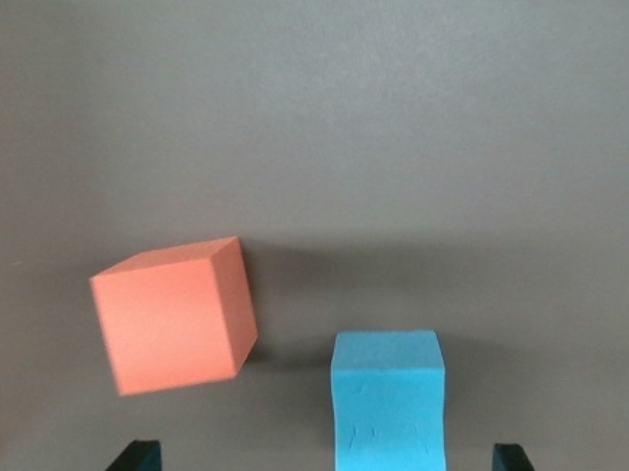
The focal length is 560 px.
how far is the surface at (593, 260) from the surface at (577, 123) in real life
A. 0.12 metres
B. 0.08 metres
B. 0.08 metres
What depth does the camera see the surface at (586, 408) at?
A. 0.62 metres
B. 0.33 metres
B. 0.33 metres
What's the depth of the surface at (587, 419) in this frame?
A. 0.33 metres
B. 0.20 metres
A. 0.33 metres
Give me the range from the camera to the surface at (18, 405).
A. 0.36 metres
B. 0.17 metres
A. 0.36 metres
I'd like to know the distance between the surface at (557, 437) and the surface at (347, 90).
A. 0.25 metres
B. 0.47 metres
A. 0.25 metres
